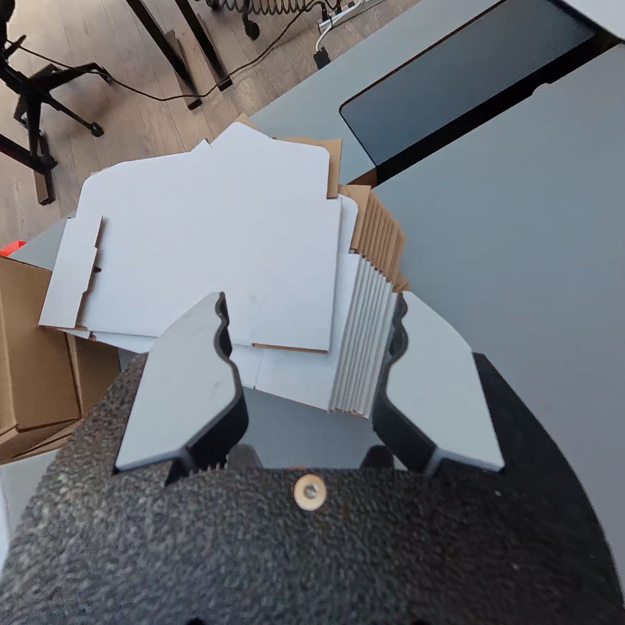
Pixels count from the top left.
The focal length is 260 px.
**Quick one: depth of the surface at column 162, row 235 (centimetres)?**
roughly 21.1 centimetres

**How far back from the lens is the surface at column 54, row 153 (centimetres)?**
roughly 159.7 centimetres

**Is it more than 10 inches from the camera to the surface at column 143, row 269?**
no

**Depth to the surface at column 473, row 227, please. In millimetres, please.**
roughly 241 millimetres

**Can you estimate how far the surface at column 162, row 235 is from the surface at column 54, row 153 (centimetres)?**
roughly 220.0 centimetres

